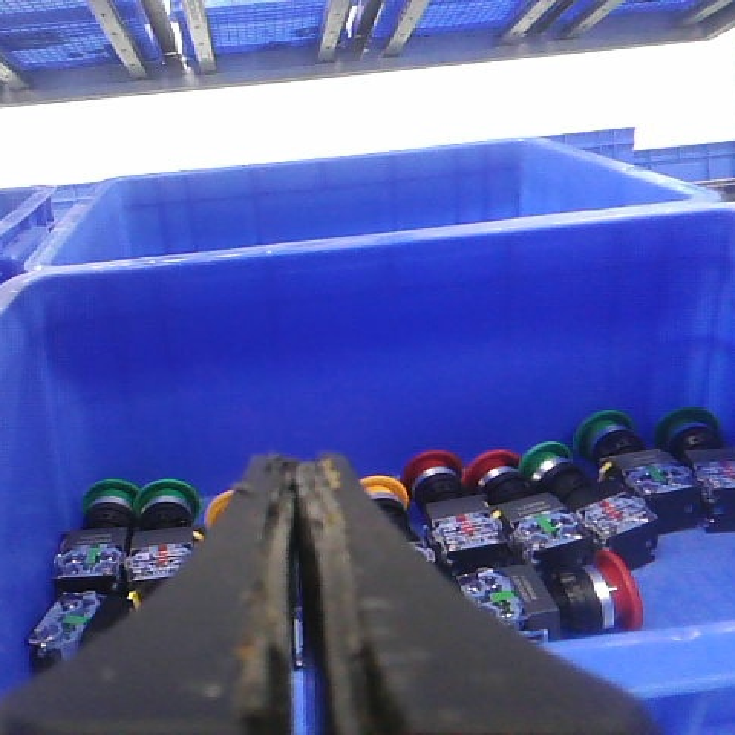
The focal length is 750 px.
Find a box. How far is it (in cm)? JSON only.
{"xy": [507, 179], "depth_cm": 75.0}
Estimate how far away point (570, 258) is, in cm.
43.7
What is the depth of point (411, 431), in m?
0.470
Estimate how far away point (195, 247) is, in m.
0.737
